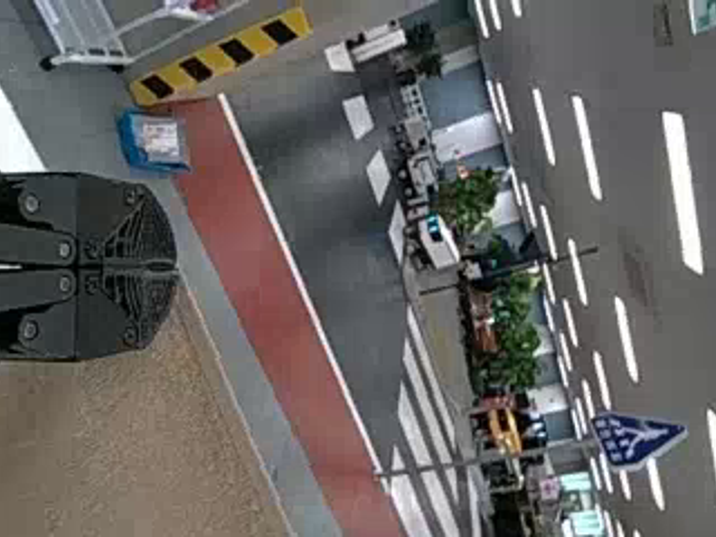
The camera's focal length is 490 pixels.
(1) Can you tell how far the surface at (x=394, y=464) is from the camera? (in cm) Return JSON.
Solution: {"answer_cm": 416.7}
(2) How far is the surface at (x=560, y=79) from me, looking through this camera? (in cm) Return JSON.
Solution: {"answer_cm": 646.0}
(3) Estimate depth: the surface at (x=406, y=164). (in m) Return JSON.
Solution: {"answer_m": 10.210}
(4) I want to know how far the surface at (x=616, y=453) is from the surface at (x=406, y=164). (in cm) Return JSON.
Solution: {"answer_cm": 797.0}
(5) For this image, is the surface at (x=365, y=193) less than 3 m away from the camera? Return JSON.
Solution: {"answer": false}
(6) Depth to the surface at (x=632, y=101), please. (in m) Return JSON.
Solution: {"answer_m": 4.280}
